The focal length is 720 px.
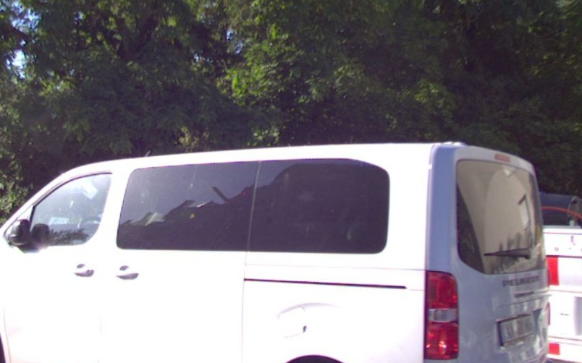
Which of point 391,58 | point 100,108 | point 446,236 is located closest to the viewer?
point 446,236

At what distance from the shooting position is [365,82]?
1751 cm

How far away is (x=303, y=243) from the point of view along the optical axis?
3885mm

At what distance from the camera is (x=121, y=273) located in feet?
15.1

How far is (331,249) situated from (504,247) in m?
0.86

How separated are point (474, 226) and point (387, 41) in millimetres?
15165

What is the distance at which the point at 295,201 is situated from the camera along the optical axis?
4.03 metres

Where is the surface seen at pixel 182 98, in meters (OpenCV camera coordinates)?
(-1.97, -1.46, 12.92)

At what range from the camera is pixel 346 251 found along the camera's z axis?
376 centimetres

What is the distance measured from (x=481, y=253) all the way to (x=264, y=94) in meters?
16.4

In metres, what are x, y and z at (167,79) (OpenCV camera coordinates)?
(-2.27, -1.82, 13.11)

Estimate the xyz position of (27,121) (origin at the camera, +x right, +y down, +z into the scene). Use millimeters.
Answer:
(-4653, -1047, 12279)

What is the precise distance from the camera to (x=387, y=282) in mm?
3690

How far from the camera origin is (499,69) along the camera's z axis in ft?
79.1

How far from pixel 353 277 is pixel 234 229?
848mm

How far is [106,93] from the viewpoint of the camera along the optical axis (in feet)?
38.9

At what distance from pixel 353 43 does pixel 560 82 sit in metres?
9.09

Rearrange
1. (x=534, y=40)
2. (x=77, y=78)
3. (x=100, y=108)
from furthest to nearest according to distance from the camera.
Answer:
(x=534, y=40), (x=77, y=78), (x=100, y=108)

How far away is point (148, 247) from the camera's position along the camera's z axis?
455cm

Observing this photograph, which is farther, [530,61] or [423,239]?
[530,61]

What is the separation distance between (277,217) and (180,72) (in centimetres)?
900

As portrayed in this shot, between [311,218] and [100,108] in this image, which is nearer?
[311,218]

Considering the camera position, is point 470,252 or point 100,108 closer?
point 470,252
